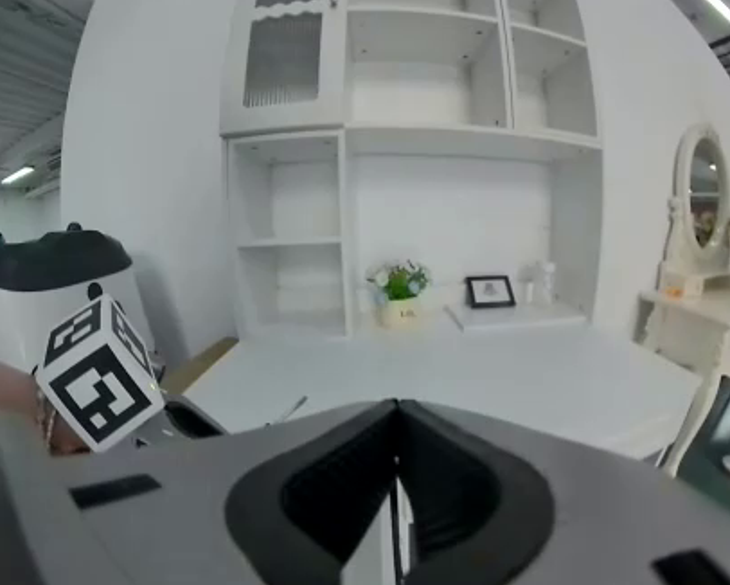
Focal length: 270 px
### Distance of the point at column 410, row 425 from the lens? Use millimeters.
97

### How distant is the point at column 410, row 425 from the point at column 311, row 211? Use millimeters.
808

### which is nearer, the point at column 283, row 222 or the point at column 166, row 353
point at column 283, row 222

